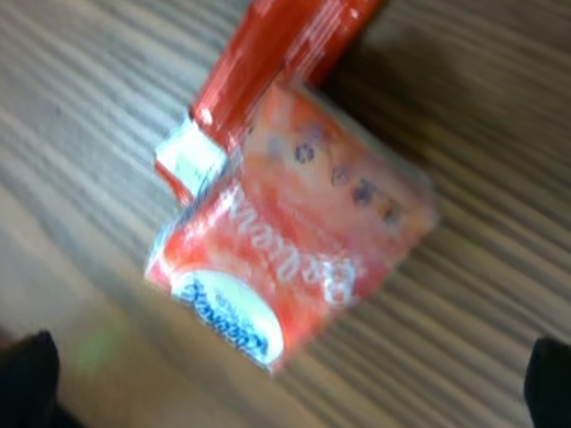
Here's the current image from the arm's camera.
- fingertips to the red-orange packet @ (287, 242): 33 millimeters.
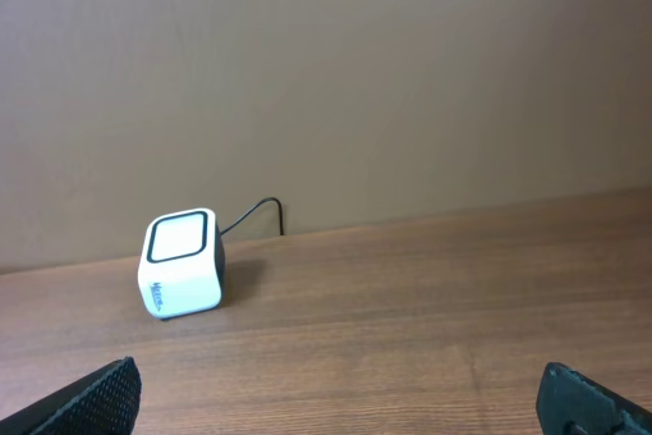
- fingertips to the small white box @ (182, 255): 433 millimeters.
